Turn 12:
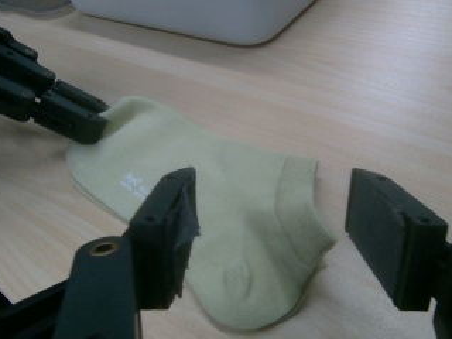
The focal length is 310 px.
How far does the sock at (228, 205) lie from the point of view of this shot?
0.175 meters

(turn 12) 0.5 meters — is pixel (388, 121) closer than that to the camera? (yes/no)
yes

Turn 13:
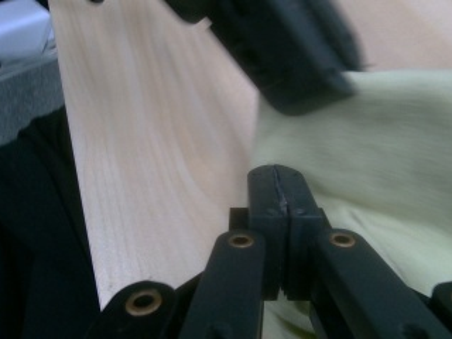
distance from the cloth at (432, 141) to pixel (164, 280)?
0.101 meters

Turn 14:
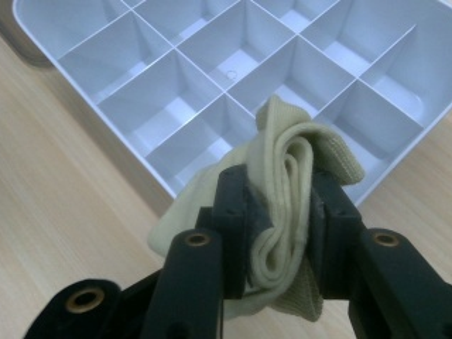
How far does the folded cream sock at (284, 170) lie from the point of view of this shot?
0.086 meters

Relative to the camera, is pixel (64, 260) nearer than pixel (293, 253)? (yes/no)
no

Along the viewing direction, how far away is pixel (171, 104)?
0.293 meters

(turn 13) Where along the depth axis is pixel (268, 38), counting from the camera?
0.078 meters

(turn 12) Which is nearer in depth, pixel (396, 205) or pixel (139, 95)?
pixel (396, 205)

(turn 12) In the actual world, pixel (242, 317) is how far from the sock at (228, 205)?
0.060 meters

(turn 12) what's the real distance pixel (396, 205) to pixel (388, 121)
0.143 meters

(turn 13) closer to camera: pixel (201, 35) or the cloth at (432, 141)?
the cloth at (432, 141)

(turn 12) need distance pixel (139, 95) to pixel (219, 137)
0.096 meters

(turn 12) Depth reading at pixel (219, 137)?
0.212 meters

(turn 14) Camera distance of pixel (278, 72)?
0.266 meters

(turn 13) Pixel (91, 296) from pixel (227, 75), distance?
0.174 meters

